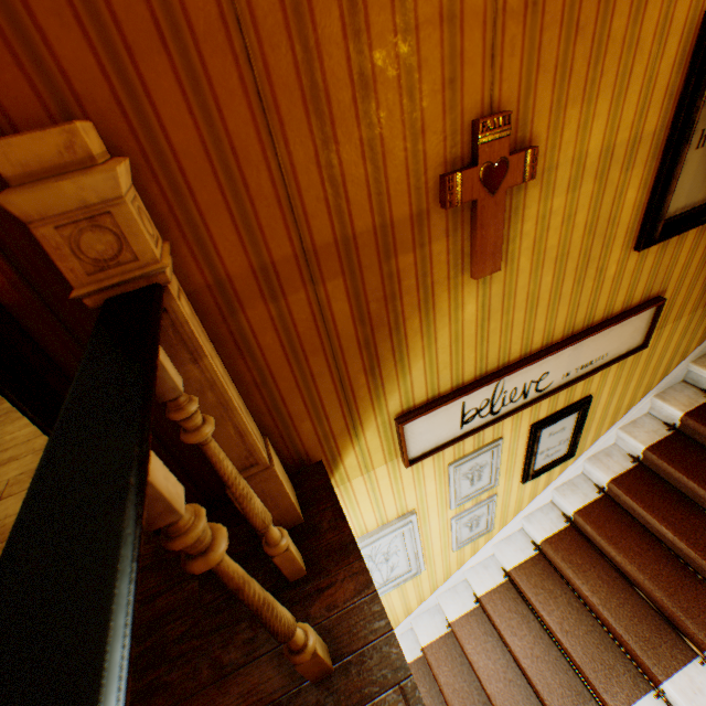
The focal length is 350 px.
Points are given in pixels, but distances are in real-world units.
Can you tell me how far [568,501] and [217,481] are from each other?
3195mm

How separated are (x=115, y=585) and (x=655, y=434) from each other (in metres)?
4.10

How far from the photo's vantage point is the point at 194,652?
134cm

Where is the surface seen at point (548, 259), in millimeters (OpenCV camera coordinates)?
(998, -475, 1800)

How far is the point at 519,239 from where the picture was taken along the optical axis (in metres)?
1.66

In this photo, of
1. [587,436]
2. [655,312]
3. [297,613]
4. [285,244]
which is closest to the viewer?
[285,244]

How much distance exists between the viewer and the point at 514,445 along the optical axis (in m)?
2.68

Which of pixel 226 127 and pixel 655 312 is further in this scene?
pixel 655 312

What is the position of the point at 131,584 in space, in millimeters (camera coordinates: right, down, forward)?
(-201, 210, 320)

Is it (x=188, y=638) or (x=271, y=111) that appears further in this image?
(x=188, y=638)

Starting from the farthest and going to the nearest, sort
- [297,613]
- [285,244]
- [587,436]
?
[587,436]
[297,613]
[285,244]

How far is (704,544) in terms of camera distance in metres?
2.63

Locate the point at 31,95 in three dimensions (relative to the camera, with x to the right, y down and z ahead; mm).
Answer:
(-768, -615, 843)

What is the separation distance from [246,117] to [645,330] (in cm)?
284

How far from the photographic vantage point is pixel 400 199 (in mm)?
1331

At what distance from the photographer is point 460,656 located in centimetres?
346

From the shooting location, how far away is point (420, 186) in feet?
4.39

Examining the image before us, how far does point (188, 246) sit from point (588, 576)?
152 inches

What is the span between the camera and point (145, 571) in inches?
63.6

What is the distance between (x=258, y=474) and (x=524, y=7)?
1882 mm

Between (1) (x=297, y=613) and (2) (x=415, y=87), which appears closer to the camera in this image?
(2) (x=415, y=87)

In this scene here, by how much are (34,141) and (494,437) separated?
2643 millimetres

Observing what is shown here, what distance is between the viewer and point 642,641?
2.63m
